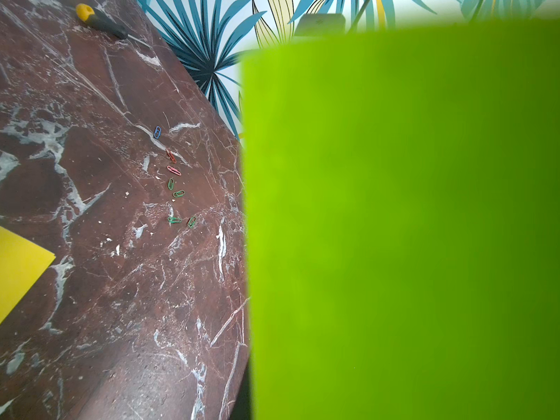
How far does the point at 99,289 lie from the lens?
0.763 ft

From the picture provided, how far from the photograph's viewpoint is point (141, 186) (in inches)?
13.11

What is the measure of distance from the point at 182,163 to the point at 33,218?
24.6cm

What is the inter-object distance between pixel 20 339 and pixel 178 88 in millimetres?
513

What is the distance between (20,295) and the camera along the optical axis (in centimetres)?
18.1

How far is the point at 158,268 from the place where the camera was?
11.83 inches

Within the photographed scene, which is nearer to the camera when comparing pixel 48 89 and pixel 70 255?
pixel 70 255

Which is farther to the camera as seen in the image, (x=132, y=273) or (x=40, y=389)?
(x=132, y=273)

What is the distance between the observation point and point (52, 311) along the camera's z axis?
19.5cm

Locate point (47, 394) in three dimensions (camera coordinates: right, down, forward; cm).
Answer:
(-18.3, 13.5, 17.3)

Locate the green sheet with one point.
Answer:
(421, 225)

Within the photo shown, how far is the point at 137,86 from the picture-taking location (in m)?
0.416

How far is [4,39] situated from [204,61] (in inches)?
17.43

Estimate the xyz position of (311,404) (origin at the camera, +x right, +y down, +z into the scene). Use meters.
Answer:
(0.008, 0.047, 0.062)

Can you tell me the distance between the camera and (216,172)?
1.715 feet

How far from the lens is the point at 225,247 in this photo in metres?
0.438

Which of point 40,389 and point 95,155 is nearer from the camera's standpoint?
point 40,389

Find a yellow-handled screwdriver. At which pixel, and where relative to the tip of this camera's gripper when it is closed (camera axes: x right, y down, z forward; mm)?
(99,22), offset (-297, -345, 279)

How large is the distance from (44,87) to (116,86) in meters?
0.115
